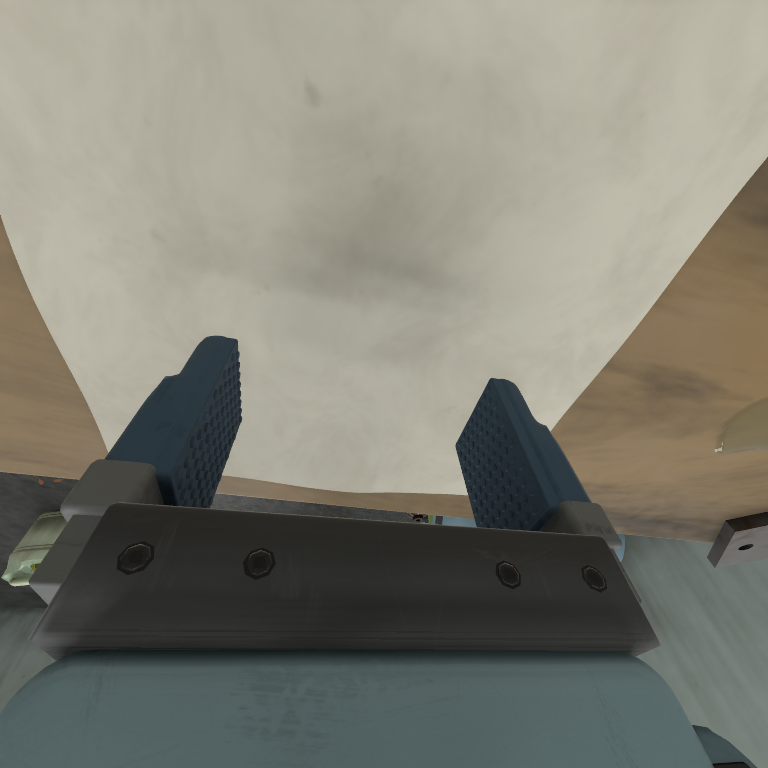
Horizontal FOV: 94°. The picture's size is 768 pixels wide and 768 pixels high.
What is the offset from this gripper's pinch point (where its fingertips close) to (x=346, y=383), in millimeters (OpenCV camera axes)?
(-14, -6, 81)

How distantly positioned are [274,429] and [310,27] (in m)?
0.194

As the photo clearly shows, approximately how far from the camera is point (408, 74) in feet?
0.407

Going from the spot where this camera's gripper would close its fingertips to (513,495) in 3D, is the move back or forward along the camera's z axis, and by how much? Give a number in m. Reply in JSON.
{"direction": "back", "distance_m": 0.028}

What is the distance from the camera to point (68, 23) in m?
0.112

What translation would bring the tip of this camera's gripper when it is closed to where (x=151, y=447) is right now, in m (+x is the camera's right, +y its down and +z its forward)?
(-0.041, 0.008, -0.057)

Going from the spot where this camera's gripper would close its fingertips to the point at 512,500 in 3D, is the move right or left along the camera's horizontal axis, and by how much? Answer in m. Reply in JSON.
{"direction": "right", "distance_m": 0.045}

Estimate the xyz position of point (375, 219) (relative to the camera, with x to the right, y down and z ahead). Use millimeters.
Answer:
(-4, -71, 154)

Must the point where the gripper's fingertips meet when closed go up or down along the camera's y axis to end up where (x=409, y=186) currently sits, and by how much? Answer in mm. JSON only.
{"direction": "up", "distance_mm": 87}

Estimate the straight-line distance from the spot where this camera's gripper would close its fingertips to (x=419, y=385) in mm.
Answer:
90

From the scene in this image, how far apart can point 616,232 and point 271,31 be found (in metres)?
0.158

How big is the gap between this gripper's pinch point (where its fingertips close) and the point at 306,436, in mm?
121

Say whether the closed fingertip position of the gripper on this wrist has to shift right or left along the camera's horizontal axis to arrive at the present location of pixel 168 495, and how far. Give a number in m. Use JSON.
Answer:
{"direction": "left", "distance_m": 0.038}

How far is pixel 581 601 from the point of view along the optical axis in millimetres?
63

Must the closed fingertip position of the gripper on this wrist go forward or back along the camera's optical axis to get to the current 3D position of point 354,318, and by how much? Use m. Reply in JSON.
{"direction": "forward", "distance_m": 0.053}

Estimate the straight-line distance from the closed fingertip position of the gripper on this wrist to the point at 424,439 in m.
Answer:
0.127

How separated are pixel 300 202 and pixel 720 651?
8.020 feet

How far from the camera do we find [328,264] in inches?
6.51

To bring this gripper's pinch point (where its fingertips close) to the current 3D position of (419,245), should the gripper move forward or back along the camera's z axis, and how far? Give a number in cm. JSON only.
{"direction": "forward", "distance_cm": 3.1}

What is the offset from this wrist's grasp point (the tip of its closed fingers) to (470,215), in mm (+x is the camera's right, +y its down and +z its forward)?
(46, -79, 24)
